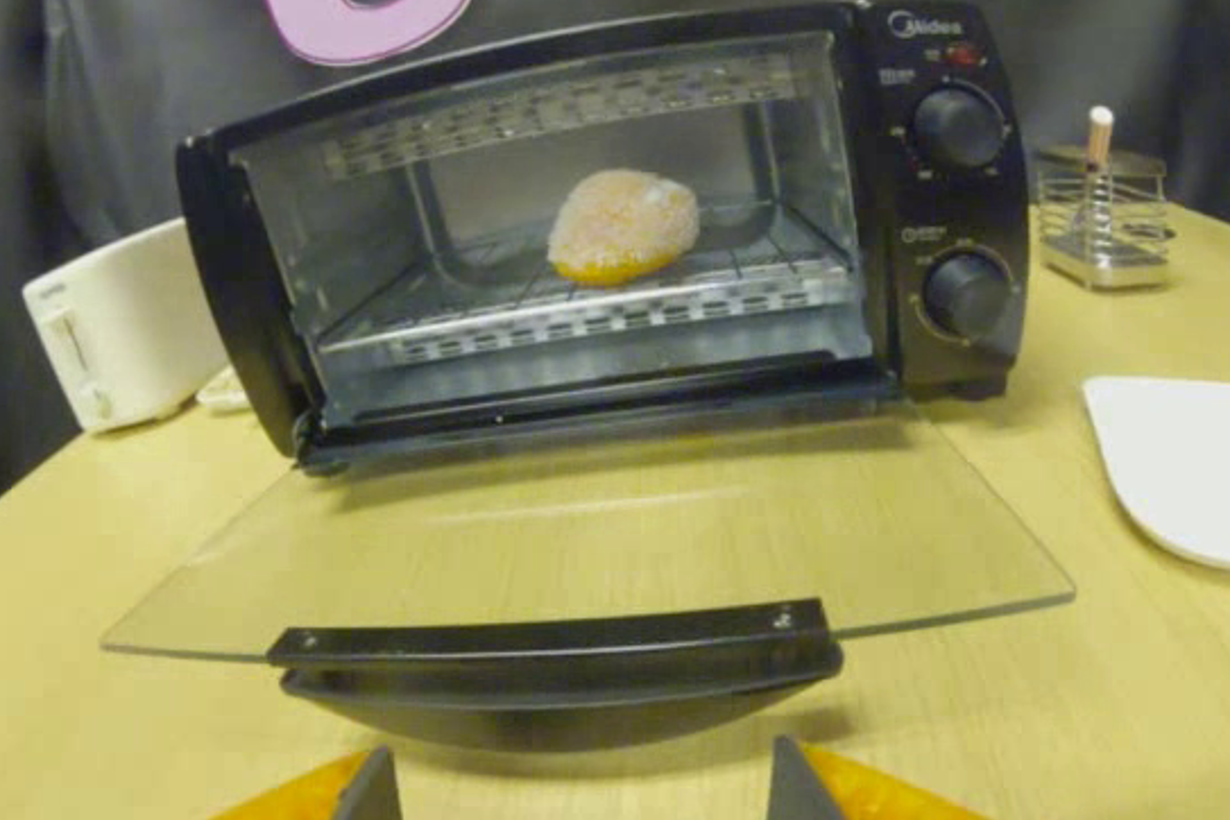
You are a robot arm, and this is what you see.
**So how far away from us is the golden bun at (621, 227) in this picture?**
32.3cm.

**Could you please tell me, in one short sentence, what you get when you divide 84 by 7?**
Dividing 84 by 7 gives 12.

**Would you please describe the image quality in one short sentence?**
The image is a little soft and grainy, so small lettering is hard to read.

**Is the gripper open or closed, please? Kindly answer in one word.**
Open

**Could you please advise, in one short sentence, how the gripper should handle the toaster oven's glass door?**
Hold it by the black handle and move it gently along its hinge, without pressing down on the glass.

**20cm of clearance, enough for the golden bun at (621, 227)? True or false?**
True.

